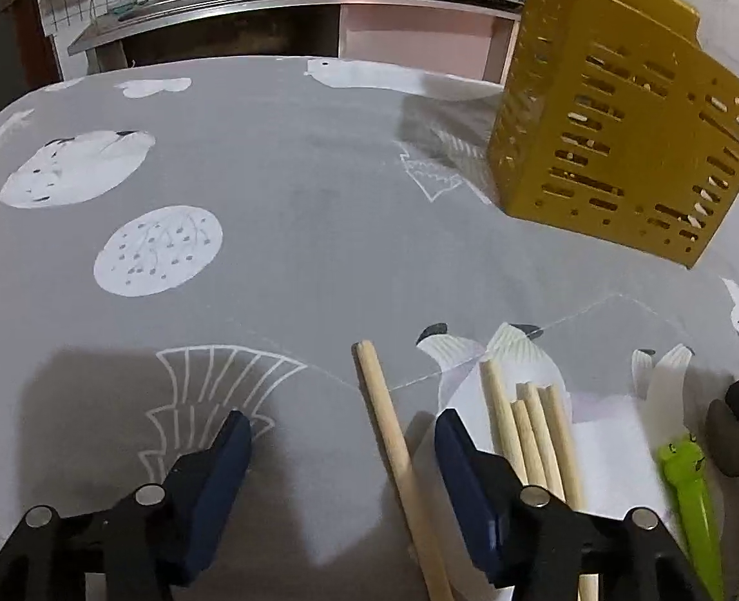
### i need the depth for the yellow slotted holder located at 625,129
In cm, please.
15.4 cm

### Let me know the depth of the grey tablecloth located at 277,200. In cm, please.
18.6 cm

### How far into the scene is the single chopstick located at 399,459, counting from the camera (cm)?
11.3 cm

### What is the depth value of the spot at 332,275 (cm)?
16.0 cm

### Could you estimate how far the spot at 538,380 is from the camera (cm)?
14.0 cm

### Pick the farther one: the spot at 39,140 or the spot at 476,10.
The spot at 476,10

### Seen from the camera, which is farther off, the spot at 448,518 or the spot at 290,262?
The spot at 290,262

